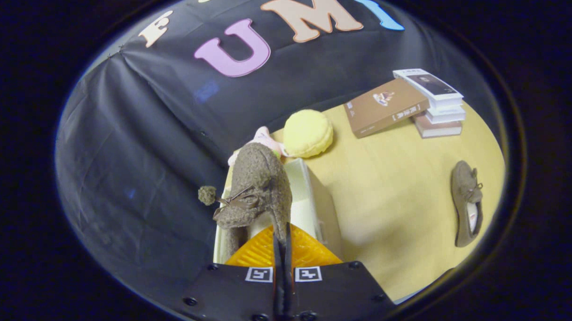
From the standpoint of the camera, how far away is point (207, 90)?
2.035 ft

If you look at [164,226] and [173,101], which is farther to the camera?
[173,101]

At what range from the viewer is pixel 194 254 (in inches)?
20.27

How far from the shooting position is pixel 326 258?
7.8cm

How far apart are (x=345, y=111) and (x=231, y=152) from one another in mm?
672

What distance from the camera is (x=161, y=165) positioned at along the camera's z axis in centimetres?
57.1

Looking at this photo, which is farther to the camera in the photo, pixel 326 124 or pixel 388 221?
pixel 326 124

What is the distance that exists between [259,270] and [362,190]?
1.130 ft

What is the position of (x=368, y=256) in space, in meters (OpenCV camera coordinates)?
(0.179, 0.233, 0.232)

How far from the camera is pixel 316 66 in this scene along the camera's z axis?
555mm

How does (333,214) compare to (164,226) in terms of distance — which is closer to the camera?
(333,214)

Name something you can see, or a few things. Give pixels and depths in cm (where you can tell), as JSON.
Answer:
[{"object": "table", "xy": [393, 188], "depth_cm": 29.8}, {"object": "shoe", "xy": [466, 202]}, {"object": "box", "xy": [318, 202]}]

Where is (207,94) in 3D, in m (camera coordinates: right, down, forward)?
(-0.391, -0.386, 0.632)

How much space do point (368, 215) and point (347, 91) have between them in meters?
0.639

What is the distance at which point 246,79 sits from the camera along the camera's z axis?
603 millimetres

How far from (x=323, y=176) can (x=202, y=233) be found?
0.659 meters

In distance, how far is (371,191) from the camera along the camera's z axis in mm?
327

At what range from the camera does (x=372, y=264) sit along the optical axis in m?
0.213
